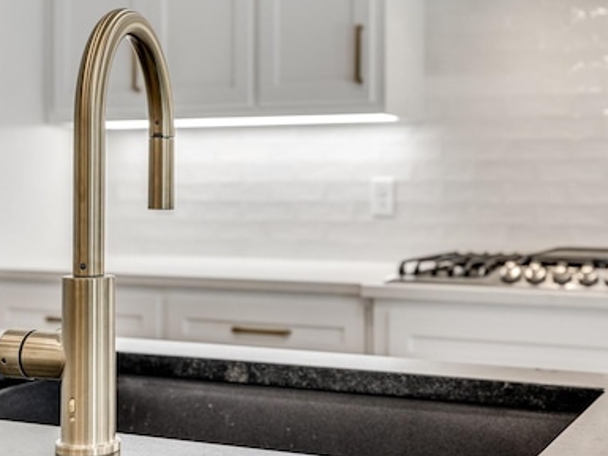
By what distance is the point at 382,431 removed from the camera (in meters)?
1.33

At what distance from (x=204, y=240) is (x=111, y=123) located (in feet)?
1.68

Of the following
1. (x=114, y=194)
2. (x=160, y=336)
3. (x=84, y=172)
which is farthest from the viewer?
(x=114, y=194)

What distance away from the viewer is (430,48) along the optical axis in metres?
3.39

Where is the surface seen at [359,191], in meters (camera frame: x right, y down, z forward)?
(0.18, -0.12, 3.52)

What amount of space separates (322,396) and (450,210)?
6.74 ft

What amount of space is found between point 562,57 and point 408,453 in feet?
7.09

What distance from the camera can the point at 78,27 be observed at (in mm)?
3586

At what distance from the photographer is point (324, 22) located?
3.15 m

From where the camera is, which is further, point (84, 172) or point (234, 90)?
point (234, 90)

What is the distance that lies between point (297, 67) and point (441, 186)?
0.60 metres

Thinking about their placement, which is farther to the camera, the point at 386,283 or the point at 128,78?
the point at 128,78

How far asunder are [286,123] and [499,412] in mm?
2313

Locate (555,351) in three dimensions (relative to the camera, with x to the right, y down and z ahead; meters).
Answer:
(0.60, 0.29, 2.60)

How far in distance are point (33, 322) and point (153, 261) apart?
0.47 metres

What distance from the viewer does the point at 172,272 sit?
321 centimetres

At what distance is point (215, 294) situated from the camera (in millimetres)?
3072

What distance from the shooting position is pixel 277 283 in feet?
9.67

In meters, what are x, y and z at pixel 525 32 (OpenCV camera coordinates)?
(0.67, -0.59, 3.25)

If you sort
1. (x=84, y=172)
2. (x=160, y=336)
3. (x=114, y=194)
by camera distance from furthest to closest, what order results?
(x=114, y=194), (x=160, y=336), (x=84, y=172)

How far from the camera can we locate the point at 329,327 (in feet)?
9.51

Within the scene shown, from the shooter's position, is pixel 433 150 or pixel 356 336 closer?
pixel 356 336

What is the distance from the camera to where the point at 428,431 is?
4.25 ft
